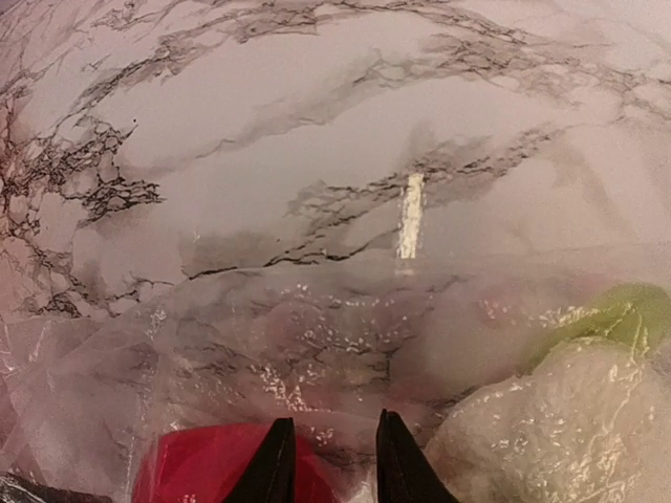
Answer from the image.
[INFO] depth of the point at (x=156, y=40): 7.9 inches
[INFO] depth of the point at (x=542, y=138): 5.3 inches
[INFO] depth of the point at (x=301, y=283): 6.0 inches
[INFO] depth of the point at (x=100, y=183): 7.5 inches
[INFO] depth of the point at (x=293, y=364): 5.8 inches
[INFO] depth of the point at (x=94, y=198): 7.4 inches
